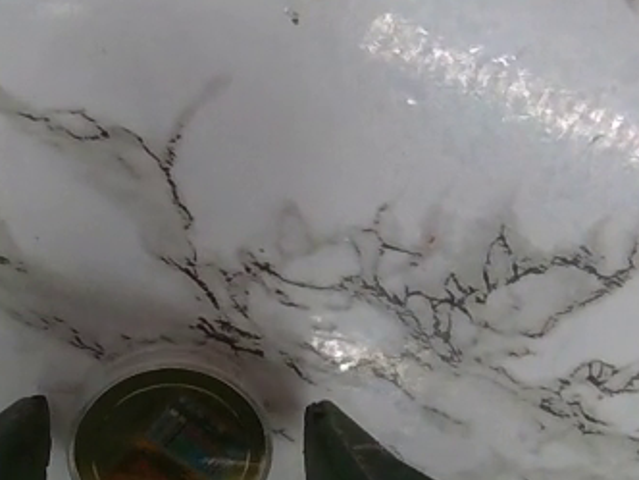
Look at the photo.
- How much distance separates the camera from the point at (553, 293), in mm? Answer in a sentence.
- I'd estimate 161 millimeters.
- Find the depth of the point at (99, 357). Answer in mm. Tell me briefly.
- Estimated at 144 millimeters.
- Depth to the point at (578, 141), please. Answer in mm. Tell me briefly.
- Looks like 153 millimeters.
